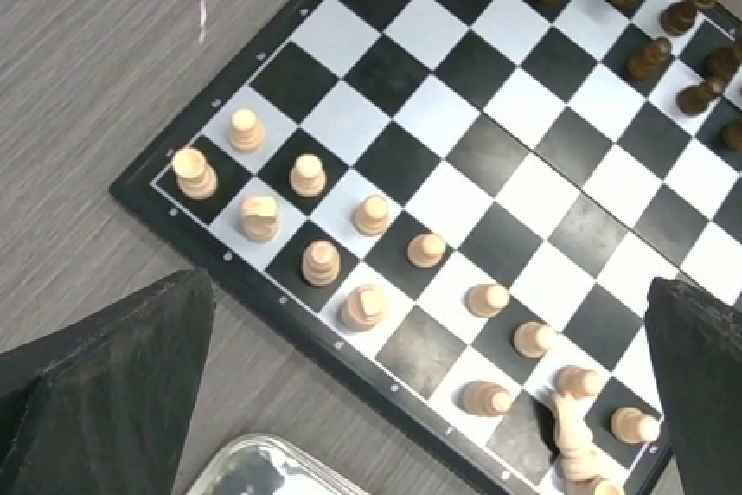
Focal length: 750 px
Should an alarm that triggers when the dark pawn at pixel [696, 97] is right of the gripper in the camera view stay silent?
no
Which gripper side, left or right, should face away from the dark pawn for a sideways push, as the camera sees it?
left
